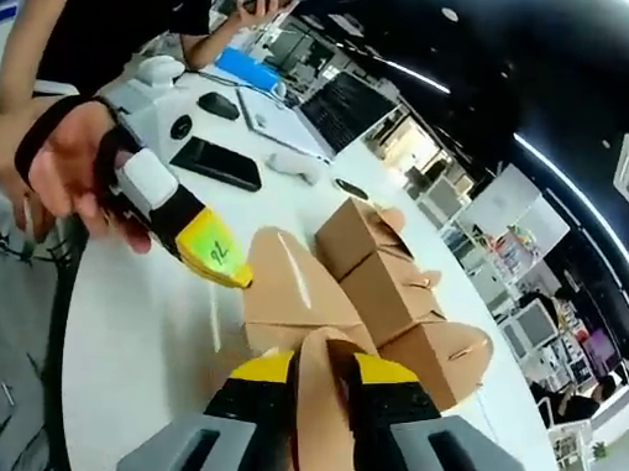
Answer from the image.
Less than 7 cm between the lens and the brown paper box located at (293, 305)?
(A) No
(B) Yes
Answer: (A) No
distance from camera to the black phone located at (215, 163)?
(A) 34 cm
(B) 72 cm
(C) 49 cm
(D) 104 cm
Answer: (A) 34 cm
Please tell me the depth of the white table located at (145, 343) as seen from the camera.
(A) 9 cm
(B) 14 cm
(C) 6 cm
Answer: (B) 14 cm
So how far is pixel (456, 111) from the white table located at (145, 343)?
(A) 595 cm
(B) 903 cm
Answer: (A) 595 cm
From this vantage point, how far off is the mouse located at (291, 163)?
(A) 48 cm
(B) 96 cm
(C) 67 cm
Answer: (A) 48 cm
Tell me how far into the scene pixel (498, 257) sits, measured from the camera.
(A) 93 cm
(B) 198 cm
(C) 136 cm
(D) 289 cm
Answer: (D) 289 cm
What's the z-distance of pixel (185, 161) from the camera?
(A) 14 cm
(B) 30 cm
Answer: (B) 30 cm
